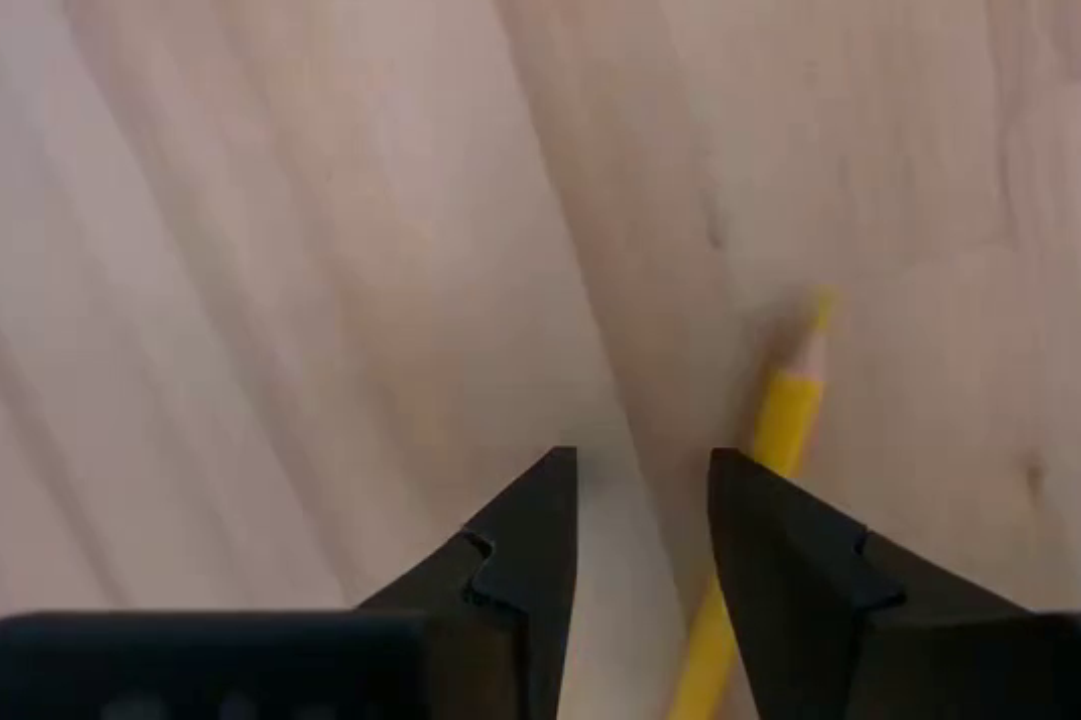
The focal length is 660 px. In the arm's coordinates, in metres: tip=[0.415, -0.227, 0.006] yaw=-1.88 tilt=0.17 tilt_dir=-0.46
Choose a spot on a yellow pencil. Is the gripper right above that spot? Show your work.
Yellow pencil: pixel (773, 448)
Where the gripper would land: (649, 465)
Offset right in the picture ~ 0.021 m
Offset up in the picture ~ 0.004 m
Picture right, in the arm's axes = (cos(yaw), sin(yaw)) = (cos(-1.88), sin(-1.88)) = (-0.304, -0.953)
Picture up, in the arm's axes = (-sin(yaw), cos(yaw)) = (0.953, -0.304)
Move = offset right * picture right + offset up * picture up = 0.021 * (-0.304, -0.953) + 0.004 * (0.953, -0.304) = (-0.003, -0.021) m
New position = tip + move = (0.415, -0.227) + (-0.003, -0.021) = (0.412, -0.248) m
Distance to move = sqrt((-0.003)**2 + (-0.021)**2) = 0.021 m
Lined up (within 0.02 m)? 0.021 >= 0.02, so no
